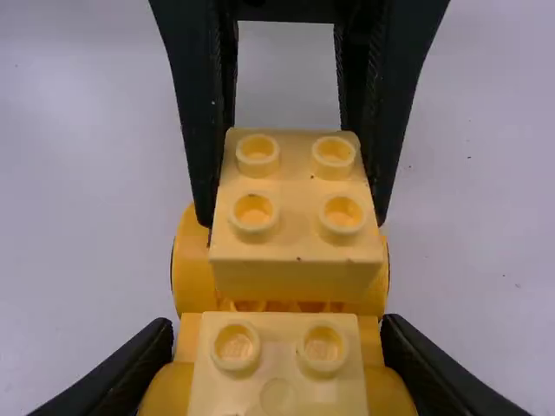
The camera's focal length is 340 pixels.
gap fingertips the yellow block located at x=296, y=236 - 43 millimeters
